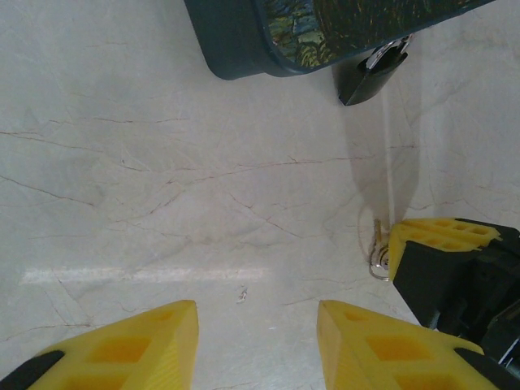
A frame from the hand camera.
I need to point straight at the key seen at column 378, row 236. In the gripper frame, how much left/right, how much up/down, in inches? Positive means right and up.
(3.6, -2.3)
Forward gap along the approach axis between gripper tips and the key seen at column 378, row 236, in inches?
5.3
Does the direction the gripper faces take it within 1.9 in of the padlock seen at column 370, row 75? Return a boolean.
false
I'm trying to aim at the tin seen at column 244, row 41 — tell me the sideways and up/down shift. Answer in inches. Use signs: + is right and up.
(-0.2, 2.8)
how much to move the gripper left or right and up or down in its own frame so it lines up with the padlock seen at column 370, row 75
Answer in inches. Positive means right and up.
(2.4, 2.2)
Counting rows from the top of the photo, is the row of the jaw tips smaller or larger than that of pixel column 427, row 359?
smaller
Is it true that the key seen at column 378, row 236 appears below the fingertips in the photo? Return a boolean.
false
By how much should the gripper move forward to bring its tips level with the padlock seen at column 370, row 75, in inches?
4.3
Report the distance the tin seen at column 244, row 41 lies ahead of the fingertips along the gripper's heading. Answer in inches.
1.9
